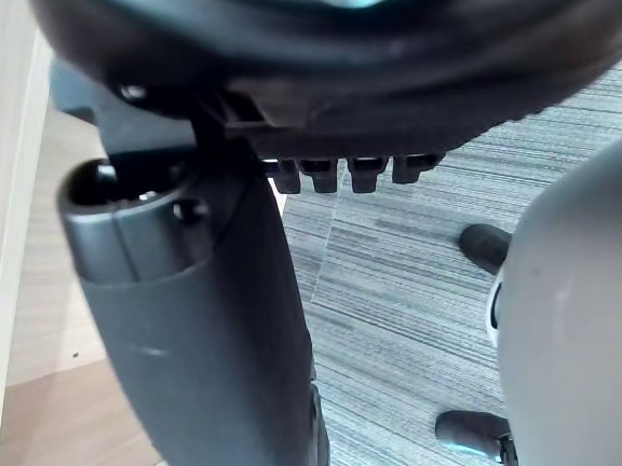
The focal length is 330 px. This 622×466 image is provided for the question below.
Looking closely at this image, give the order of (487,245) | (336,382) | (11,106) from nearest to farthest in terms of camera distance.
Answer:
(11,106) → (487,245) → (336,382)

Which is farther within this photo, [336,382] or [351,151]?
[336,382]

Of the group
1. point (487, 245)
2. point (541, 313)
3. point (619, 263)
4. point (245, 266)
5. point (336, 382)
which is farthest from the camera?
point (336, 382)

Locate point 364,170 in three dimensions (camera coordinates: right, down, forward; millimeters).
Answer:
(17, -19, 101)

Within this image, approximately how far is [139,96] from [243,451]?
6.7cm

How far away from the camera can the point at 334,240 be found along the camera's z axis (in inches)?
26.68

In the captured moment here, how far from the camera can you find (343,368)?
2.148 feet

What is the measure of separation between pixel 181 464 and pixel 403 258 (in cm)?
59.0

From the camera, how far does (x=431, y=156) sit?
9.1cm

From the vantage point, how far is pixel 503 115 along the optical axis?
0.184 ft

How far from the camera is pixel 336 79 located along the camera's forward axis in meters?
0.046

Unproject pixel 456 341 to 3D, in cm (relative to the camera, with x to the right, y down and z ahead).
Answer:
(26.3, 19.6, 57.2)

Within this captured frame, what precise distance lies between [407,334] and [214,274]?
619 millimetres

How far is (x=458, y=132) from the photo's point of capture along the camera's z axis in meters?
0.064

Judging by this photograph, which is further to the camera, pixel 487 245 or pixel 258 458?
pixel 487 245

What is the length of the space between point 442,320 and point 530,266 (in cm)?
49.3

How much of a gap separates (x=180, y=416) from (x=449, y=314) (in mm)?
600

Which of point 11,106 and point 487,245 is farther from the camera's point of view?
point 487,245

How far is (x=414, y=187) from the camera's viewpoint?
0.616 meters

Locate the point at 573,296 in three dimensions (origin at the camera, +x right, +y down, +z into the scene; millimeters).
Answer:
(97, 23, 114)

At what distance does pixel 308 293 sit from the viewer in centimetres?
69.5

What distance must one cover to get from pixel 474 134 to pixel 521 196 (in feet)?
1.890

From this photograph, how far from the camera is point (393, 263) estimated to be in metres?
0.625
